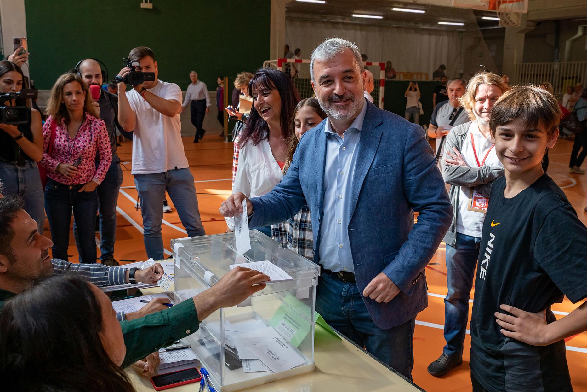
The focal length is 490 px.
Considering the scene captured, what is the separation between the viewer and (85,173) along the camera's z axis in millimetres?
4218

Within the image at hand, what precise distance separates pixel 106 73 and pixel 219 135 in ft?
37.5

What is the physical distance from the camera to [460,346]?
327 centimetres

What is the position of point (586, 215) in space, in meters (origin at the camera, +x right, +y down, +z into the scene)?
(4.41, 0.29, 7.38)

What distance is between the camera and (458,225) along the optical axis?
3.10 m

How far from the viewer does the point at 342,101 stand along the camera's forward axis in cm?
197

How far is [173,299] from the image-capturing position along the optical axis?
2.36 metres

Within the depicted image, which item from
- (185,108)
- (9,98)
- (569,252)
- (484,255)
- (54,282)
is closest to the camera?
(54,282)

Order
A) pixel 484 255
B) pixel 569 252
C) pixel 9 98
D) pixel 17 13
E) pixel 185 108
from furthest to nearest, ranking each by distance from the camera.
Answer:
pixel 185 108 > pixel 17 13 > pixel 9 98 > pixel 484 255 > pixel 569 252

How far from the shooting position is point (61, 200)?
13.8ft

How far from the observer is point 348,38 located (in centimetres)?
1991

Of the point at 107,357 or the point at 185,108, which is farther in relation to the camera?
the point at 185,108

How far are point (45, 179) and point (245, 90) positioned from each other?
2686 millimetres

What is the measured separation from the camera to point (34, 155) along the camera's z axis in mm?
4005

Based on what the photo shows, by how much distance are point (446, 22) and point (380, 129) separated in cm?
2143

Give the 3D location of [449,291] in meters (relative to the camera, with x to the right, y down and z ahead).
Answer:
(1.02, 0.63, 3.21)

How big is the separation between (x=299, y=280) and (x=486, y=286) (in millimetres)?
709

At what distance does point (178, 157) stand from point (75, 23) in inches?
474

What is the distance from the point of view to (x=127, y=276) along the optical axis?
97.1 inches

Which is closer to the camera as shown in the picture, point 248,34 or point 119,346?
point 119,346

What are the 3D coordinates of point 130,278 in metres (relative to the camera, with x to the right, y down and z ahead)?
(-0.82, 0.42, 2.47)

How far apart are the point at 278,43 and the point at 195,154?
640 centimetres

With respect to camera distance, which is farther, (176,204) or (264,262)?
(176,204)
